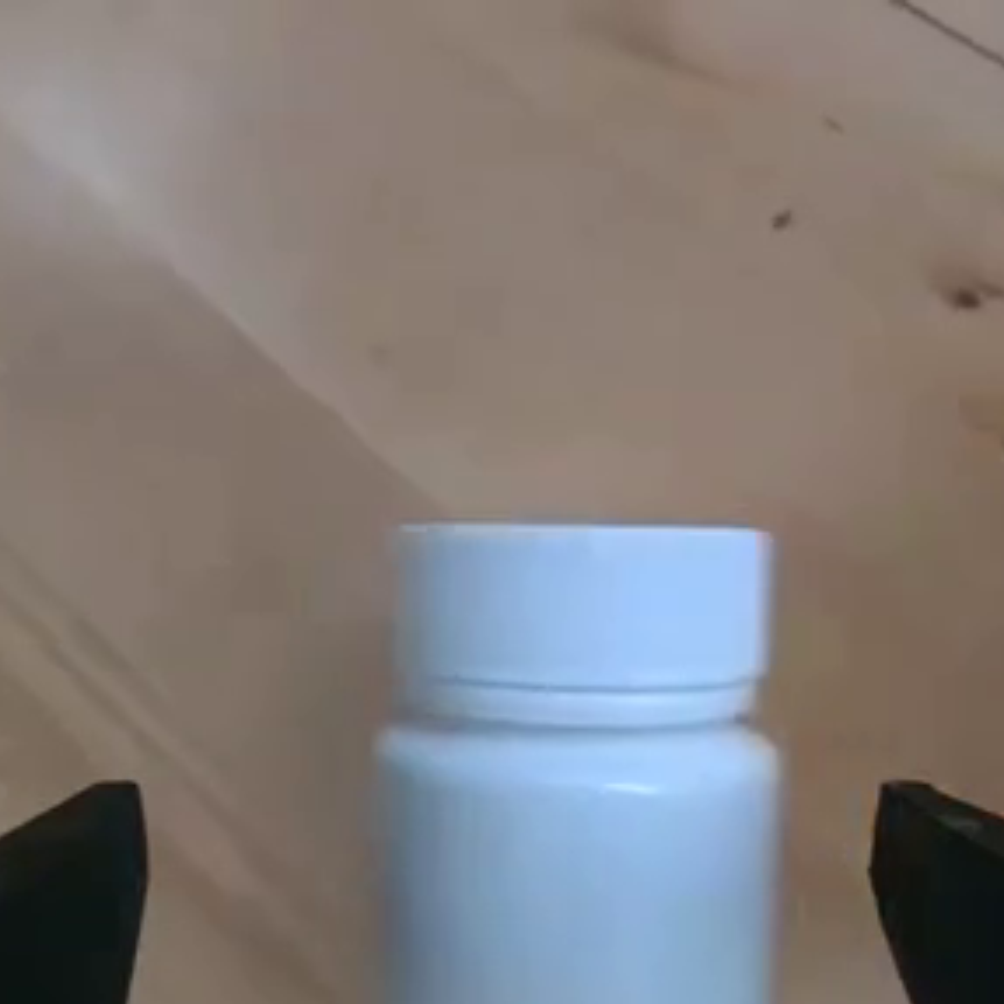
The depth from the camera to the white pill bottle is 0.095 m.
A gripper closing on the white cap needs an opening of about 0.014 m.
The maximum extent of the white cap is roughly 0.034 m.
